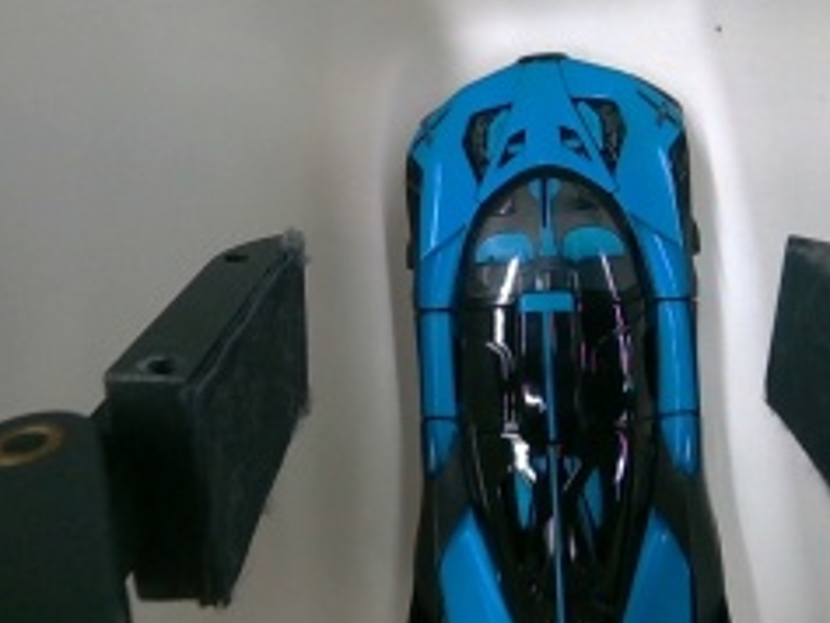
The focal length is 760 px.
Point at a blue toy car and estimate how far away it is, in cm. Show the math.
Pixel: (565, 547)
Edge pixels: (422, 351), (695, 351)
Size in the image = 695 - 422 = 273 px
True size ≈ 6.1 cm
Depth = focal length · true size / size in the image = 760 · 6.1 / 273 = 17.0 cm
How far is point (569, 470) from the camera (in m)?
0.16
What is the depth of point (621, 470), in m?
0.16
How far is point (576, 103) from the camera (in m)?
0.18
